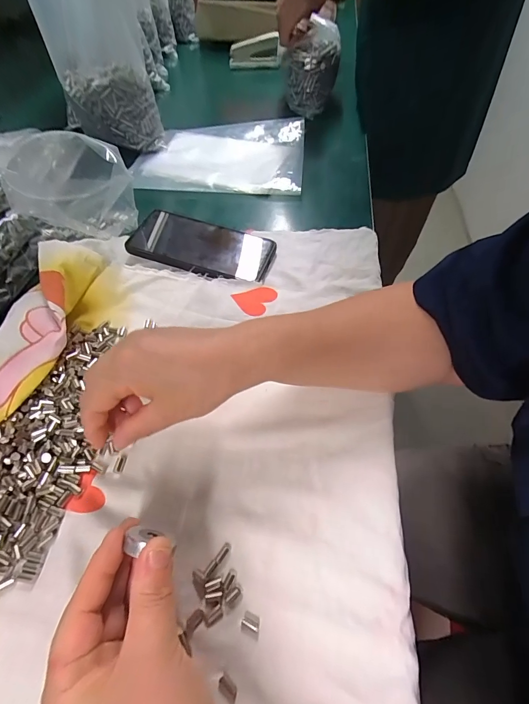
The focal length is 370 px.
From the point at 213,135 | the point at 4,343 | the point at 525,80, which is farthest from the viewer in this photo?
the point at 525,80

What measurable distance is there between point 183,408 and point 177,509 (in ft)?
0.255

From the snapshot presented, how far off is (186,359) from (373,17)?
508 mm

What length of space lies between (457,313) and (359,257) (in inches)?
7.27

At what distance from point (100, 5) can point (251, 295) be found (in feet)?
1.440

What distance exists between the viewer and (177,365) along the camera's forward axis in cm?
22.9

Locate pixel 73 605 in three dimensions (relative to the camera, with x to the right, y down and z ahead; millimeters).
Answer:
(-93, 123, 177)

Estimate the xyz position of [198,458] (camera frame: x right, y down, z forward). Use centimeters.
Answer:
(-5.1, 8.3, 28.4)

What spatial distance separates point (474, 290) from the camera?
0.260 meters

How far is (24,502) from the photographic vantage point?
0.854 ft

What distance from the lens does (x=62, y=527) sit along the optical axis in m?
0.255

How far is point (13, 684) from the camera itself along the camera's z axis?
0.206 m

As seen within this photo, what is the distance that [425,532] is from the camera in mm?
423

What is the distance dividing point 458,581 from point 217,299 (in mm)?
398

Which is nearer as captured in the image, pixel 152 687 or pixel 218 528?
pixel 152 687

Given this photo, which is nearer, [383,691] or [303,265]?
[383,691]

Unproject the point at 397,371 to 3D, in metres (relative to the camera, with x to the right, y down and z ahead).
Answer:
(0.103, 0.015, 0.284)

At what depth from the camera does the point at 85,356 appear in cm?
33.0

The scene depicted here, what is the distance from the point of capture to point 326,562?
0.245 m

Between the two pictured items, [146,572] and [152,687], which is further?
[146,572]

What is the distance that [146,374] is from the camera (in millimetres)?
228

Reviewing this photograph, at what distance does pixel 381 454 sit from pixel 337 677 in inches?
5.57

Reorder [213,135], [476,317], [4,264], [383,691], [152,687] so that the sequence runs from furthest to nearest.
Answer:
[213,135] > [4,264] > [476,317] > [383,691] > [152,687]
